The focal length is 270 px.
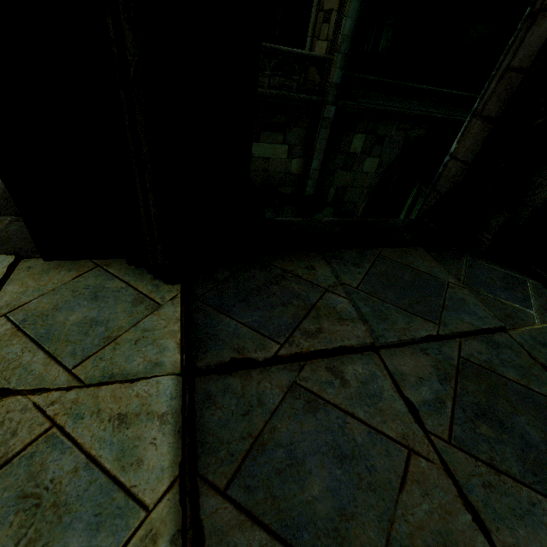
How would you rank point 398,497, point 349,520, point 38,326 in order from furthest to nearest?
point 38,326 > point 398,497 > point 349,520

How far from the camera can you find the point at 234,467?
102cm

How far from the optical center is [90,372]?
3.77ft

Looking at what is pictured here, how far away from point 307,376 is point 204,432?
0.52 m

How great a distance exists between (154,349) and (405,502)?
46.6 inches

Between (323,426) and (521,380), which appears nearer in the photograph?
(323,426)

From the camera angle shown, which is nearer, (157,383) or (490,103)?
(157,383)

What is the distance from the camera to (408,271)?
2.10 m

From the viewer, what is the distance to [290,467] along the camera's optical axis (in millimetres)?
1046

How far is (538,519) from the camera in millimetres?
1037

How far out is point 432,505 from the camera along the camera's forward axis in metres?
1.02

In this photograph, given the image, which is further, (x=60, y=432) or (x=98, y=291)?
(x=98, y=291)

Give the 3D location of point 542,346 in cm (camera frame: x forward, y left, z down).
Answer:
(175, -172, 47)

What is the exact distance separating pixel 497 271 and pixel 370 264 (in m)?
1.28

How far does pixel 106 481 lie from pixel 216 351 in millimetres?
595

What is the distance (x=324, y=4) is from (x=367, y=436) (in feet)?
43.1

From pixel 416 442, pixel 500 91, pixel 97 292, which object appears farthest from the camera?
pixel 500 91

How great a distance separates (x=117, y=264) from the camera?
5.45ft

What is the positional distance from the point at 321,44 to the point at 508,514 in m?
12.7

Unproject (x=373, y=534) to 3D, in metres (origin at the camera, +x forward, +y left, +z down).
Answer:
(0.93, -0.34, 0.89)

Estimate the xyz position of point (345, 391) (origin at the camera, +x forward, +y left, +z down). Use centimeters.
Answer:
(132, -35, 57)

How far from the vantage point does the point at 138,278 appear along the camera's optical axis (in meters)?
1.60

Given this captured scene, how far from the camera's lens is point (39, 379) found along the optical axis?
1100 millimetres
